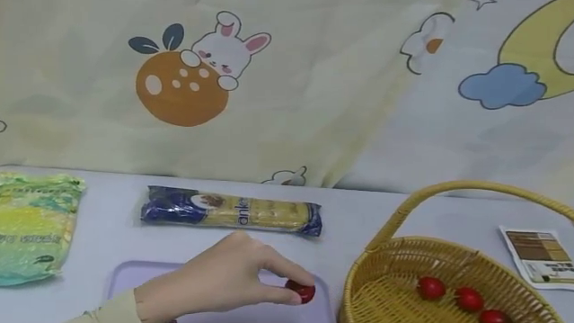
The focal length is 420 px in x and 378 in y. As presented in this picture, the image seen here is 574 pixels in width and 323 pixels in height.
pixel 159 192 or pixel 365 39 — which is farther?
pixel 159 192

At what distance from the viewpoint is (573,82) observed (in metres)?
0.650

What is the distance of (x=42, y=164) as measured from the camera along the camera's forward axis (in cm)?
66.3

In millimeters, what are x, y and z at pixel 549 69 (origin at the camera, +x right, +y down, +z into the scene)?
(331, -132, 629)

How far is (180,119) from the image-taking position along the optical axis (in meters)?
0.606

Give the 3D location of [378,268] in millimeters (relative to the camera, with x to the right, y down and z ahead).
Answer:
(125, 168, 637)

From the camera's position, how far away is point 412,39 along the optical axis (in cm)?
58.2

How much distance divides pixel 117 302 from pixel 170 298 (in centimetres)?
5.0

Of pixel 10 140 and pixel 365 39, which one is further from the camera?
pixel 10 140

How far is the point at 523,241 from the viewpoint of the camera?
0.756 meters

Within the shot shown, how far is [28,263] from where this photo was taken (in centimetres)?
50.8

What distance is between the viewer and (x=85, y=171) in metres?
0.674

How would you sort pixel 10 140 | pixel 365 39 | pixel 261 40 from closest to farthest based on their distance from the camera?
pixel 261 40
pixel 365 39
pixel 10 140

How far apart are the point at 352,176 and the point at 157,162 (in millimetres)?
344

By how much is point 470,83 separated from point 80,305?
62.9cm

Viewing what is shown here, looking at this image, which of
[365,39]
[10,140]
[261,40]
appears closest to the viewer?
[261,40]

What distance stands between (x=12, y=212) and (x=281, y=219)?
1.352ft

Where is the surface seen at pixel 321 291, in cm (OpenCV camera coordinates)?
(4.4, 19.8, 60.1)

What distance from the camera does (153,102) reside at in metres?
0.581

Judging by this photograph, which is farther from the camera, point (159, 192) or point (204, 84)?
point (159, 192)

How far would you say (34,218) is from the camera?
1.850 ft

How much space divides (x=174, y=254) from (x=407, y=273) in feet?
1.107

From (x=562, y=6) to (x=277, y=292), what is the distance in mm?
505
